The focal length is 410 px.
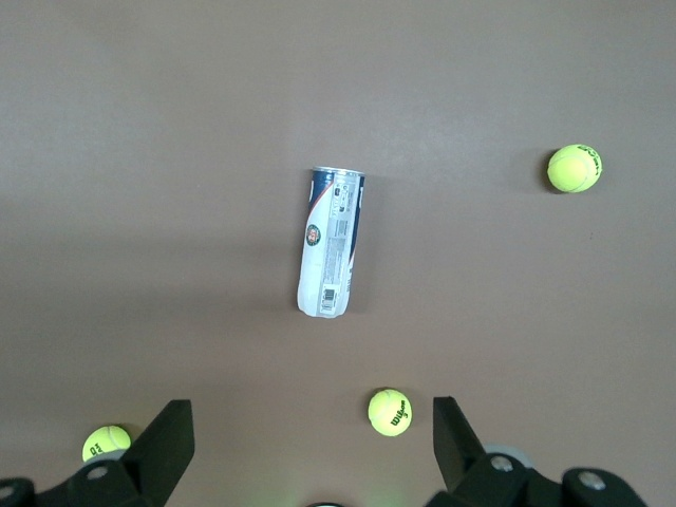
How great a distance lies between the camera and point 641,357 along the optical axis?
2.153 ft

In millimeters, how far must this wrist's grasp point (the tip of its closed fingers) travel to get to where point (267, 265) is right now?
486

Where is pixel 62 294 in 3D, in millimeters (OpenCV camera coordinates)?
(-443, 62, 647)

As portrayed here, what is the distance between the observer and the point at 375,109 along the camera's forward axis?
594 mm

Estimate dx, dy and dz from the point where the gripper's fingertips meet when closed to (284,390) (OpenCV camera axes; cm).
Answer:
(-8.1, 16.3, 50.9)

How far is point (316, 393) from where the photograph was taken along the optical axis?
2.208 feet

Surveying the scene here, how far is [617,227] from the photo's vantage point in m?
0.62

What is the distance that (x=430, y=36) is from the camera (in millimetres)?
576

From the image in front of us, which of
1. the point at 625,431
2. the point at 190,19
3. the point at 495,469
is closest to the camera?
the point at 495,469

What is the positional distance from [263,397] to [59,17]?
0.64 m

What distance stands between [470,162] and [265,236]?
32.8 cm

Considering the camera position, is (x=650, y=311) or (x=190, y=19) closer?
(x=190, y=19)

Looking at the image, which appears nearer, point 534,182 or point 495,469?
point 495,469

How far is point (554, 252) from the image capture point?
2.061ft

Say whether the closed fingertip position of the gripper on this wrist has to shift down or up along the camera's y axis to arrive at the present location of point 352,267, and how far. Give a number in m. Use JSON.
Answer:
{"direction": "up", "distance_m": 0.042}

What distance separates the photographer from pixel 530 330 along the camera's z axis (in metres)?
0.65

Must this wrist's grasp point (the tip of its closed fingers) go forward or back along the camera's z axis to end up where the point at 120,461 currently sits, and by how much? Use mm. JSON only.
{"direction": "back", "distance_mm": 49}

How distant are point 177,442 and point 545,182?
620 millimetres

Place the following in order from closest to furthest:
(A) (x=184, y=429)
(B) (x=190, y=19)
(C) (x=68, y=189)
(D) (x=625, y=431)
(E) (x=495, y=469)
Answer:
(E) (x=495, y=469) → (A) (x=184, y=429) → (B) (x=190, y=19) → (C) (x=68, y=189) → (D) (x=625, y=431)

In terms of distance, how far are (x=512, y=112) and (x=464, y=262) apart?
0.23 metres

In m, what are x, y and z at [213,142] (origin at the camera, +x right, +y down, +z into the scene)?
(-0.187, -0.168, 0.604)

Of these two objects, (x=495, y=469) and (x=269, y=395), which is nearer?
(x=495, y=469)

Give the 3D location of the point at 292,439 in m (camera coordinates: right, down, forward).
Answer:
(-0.082, 0.313, 0.688)

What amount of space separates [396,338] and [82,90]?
23.69 inches

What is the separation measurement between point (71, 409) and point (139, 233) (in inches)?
12.99

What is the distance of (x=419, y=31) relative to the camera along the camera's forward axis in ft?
1.89

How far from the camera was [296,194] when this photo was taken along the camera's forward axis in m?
0.62
